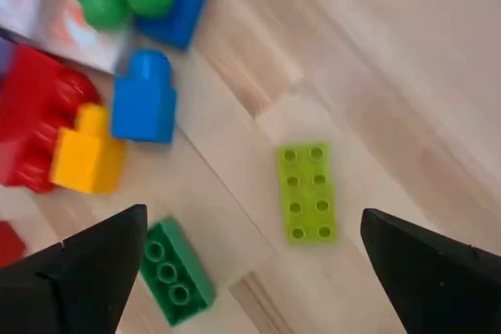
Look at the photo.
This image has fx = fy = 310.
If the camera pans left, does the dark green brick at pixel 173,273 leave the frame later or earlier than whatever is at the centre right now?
later
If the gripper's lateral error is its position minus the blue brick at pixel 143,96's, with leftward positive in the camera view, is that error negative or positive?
negative
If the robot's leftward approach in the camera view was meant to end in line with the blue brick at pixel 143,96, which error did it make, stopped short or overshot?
stopped short
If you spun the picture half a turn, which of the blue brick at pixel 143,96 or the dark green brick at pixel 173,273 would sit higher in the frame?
the dark green brick
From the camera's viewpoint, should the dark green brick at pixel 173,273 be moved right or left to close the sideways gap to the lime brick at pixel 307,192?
right
